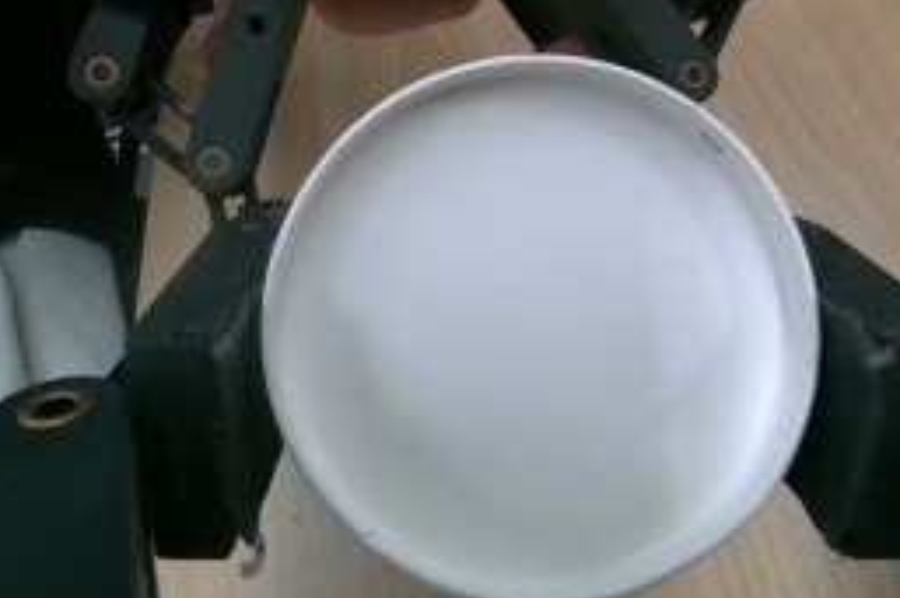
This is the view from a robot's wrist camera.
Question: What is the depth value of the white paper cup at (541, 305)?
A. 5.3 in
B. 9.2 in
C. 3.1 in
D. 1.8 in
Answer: C. 3.1 in

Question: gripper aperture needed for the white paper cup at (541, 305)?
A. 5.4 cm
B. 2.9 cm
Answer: A. 5.4 cm

